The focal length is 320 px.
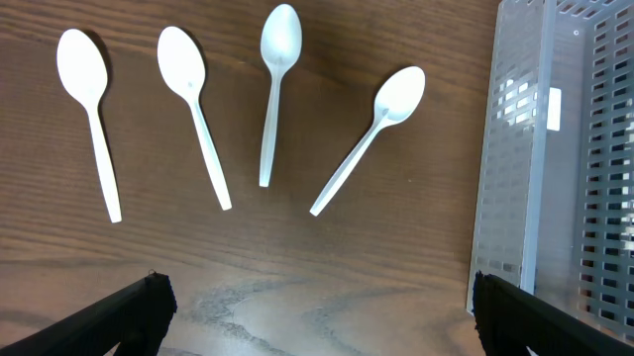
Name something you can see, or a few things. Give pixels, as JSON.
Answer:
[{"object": "clear container", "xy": [515, 178]}]

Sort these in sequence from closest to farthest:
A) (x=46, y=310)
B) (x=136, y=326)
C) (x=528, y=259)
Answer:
(x=136, y=326) < (x=528, y=259) < (x=46, y=310)

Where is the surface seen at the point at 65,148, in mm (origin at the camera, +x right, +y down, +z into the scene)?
(-221, -27, 277)

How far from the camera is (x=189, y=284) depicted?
27.6 centimetres

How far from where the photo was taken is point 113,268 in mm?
271

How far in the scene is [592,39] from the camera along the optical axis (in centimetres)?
33.2

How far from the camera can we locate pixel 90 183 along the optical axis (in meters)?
0.276

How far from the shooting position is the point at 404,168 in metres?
0.306

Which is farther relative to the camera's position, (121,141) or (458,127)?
(458,127)

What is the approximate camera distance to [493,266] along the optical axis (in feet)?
0.871

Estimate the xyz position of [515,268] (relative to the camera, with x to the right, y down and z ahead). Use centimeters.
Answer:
(14.3, 6.5, 23.3)

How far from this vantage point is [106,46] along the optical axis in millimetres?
291

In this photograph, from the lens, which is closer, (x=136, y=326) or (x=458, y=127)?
(x=136, y=326)

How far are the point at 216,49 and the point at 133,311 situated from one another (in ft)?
0.906

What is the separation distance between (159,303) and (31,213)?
0.877ft

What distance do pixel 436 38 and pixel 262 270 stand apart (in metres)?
0.284

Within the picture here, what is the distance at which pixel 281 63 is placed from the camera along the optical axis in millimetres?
299
